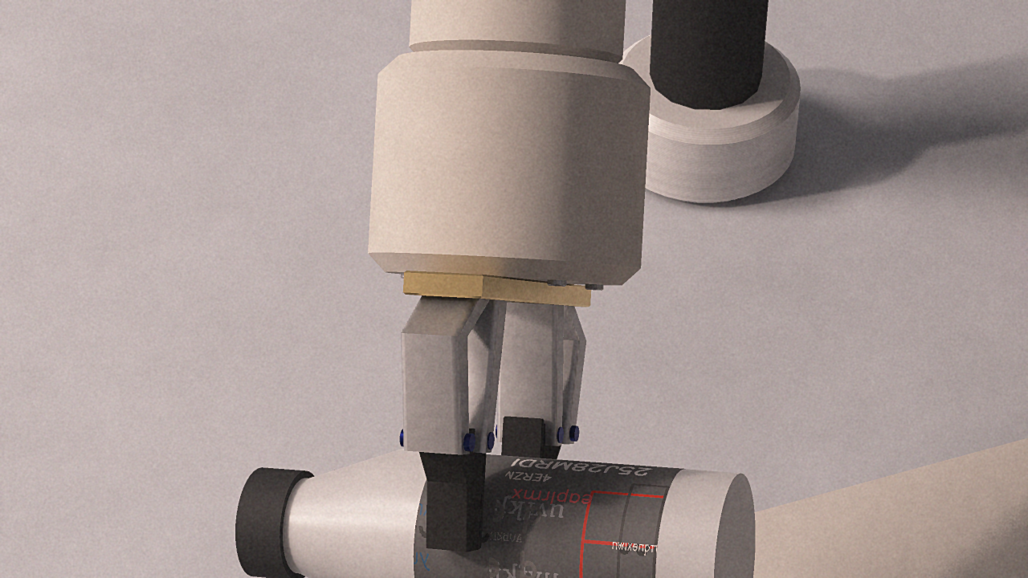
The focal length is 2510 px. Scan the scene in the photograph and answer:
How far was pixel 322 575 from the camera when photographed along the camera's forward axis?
2.192 feet

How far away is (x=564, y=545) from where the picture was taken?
25.04 inches

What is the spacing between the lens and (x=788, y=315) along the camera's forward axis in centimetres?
87.1

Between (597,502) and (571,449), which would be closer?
(597,502)

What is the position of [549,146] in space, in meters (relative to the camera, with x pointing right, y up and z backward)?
(0.009, 0.036, -0.633)

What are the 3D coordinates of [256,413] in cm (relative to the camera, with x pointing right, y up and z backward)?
(-8.6, -4.1, -83.6)

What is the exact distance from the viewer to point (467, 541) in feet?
2.075

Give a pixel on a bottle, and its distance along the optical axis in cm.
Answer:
(518, 527), 64.1 cm

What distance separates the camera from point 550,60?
2.087 ft

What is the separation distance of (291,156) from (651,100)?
13.7cm

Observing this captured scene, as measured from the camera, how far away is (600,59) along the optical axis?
0.654 meters

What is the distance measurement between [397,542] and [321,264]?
10.00 inches

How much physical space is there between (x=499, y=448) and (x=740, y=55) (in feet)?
0.558

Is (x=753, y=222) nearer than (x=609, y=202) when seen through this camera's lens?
No

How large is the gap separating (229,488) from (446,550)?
182mm

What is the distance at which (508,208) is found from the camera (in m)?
0.631

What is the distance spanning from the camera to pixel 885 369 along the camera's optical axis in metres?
0.851

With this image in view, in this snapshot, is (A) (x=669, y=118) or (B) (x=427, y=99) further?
(A) (x=669, y=118)
